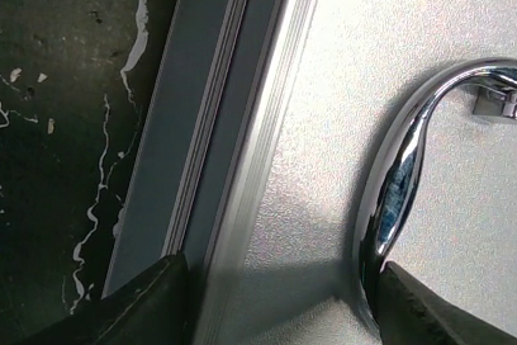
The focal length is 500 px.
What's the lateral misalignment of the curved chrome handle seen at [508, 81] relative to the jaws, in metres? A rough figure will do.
Right: 0.07m.
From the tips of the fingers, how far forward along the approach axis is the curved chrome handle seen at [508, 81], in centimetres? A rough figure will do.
4cm.
